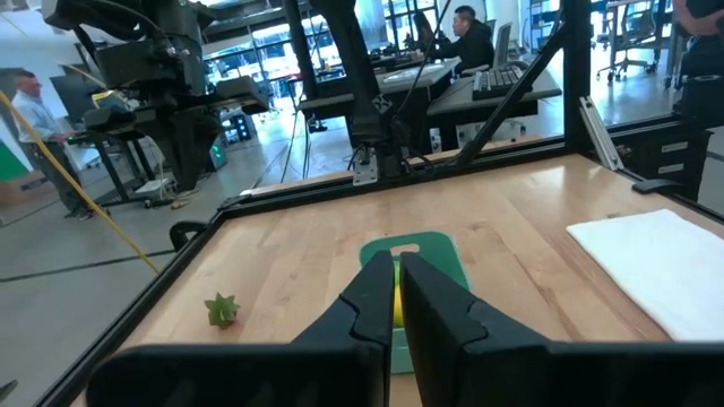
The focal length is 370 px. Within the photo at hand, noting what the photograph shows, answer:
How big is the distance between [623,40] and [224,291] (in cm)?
508.0

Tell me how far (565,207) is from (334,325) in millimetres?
545

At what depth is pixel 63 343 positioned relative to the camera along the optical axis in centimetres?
203.5

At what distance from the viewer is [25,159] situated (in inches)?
187.14

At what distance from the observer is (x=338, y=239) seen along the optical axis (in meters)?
0.58

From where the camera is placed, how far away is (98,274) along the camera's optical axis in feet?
9.12

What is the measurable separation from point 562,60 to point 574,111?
9.5 cm

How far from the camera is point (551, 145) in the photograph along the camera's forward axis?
28.75 inches

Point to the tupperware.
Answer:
(413, 251)

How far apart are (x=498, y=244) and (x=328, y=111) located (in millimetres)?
882

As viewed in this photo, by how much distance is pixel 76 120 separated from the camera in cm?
370.9

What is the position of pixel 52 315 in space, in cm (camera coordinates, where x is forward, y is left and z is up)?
(234.4, 202.2, -70.5)

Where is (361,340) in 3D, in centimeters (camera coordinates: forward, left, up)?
(5.8, 0.1, -2.1)

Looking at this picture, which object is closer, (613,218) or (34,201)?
(613,218)

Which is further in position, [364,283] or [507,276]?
[507,276]

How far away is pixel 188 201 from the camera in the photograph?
3839mm

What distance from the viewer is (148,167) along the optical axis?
14.683 ft

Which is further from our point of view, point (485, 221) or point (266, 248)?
point (266, 248)
